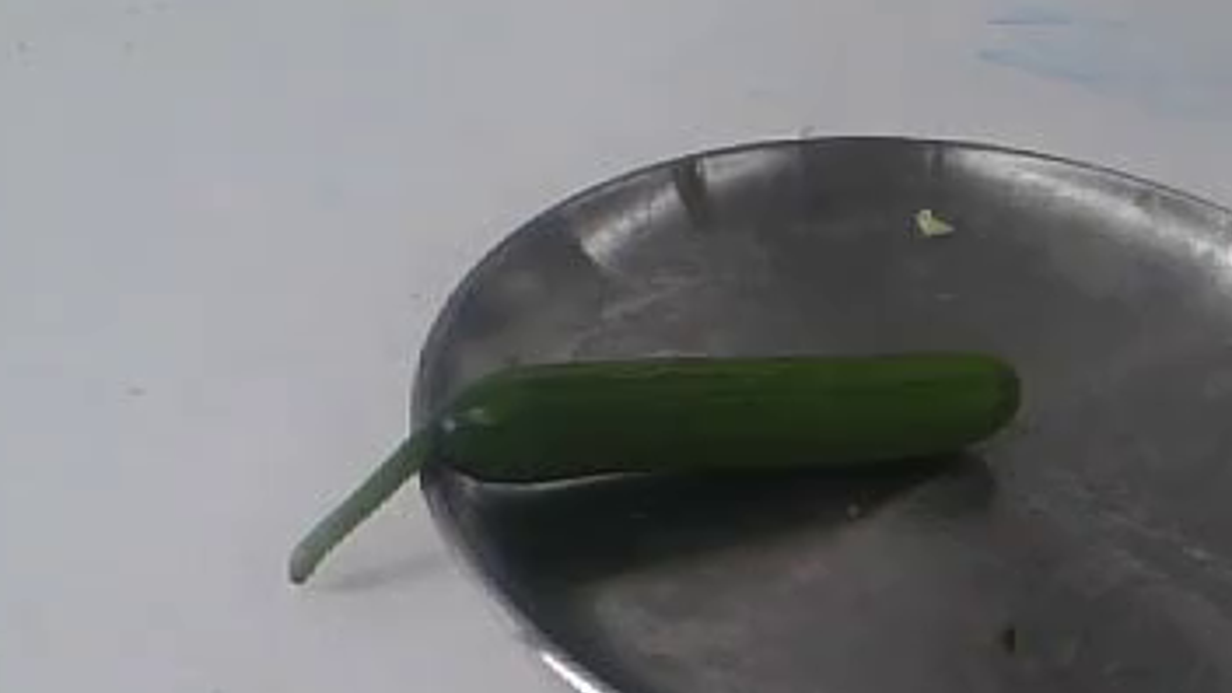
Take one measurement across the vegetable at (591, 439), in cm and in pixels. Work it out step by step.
True size ~ 13.7 cm
Endpoints: (367, 481), (1003, 362)
Size in the image = sqrt((1003 - 367)**2 + (481 - 362)**2) = 647 px
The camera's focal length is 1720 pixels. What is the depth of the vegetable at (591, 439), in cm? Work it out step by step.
Distance from the camera = focal length * true size / size in the image = 1720 * 13.7 / 647 = 36.4 cm
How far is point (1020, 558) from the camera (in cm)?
35.6
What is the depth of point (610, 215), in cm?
42.8
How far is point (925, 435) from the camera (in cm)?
36.5
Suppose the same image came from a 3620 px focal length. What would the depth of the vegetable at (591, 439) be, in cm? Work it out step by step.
Distance from the camera = focal length * true size / size in the image = 3620 * 13.7 / 647 = 76.7 cm
